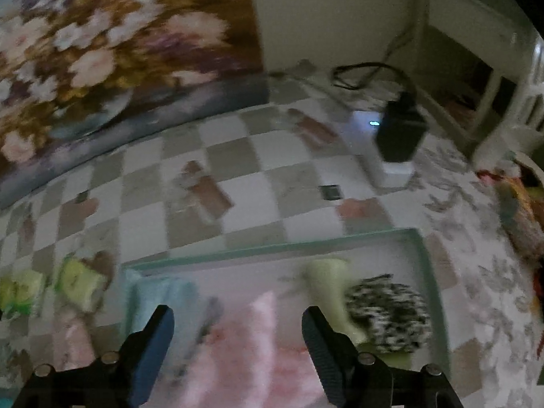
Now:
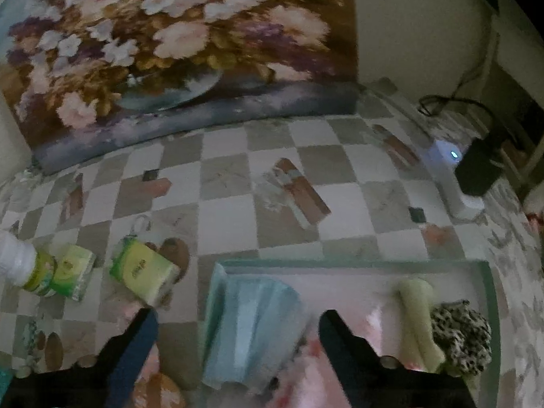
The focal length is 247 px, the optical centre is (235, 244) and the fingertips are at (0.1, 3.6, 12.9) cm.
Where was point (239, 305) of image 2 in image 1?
[145, 304]
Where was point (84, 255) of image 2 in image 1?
[35, 277]
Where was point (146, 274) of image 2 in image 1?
[80, 286]
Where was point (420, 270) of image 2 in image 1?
[332, 248]
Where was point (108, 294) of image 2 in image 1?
[59, 308]
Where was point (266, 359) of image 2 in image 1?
[175, 349]
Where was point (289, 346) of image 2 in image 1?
[192, 336]
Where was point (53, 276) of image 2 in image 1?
[15, 299]
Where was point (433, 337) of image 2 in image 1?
[347, 317]
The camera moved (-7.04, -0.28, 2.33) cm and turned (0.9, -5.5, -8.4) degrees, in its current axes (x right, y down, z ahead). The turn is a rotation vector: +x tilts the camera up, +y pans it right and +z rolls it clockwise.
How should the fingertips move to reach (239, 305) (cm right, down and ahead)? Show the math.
Same point in image 1: (145, 304)
Lens distortion: too large to triangulate
Depth: about 19.2 cm
Right of the camera: about 0.3 cm
Down from the camera: about 4.9 cm
Offset = (right, down, depth) - fingertips = (0.3, 4.9, 19.2) - (0.1, 3.6, 12.9) = (0.2, 1.3, 6.3) cm
Is that point where the fingertips would close? no
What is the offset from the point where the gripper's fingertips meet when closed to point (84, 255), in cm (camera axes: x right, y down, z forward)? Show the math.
Same point in image 1: (35, 277)
Lens distortion: too large to triangulate
Depth: about 25.5 cm
Right of the camera: about -18.0 cm
Down from the camera: about 1.3 cm
Offset = (right, down, depth) - fingertips = (-18.0, 1.3, 25.5) - (0.1, 3.6, 12.9) = (-18.1, -2.3, 12.6) cm
Is that point where the fingertips would close? no
